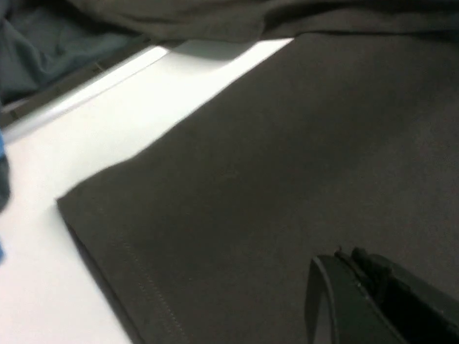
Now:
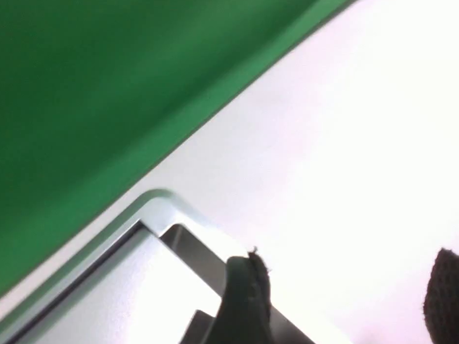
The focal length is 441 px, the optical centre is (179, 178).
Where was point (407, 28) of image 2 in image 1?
out of view
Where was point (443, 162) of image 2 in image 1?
out of view
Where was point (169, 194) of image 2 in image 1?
out of view
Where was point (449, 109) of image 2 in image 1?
out of view
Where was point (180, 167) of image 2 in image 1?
out of view
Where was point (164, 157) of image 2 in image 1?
out of view
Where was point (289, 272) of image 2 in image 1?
out of view
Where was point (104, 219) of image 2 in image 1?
out of view
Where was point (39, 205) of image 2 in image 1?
out of view
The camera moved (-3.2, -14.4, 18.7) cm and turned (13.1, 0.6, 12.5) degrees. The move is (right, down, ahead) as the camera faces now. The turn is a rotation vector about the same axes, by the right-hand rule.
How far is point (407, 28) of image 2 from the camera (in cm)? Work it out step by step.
Same point in image 1: out of view, so can't triangulate
Estimated depth ≈ 25.3 cm
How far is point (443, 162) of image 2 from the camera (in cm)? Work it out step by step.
Same point in image 1: out of view, so can't triangulate
Estimated depth ≈ 20.7 cm
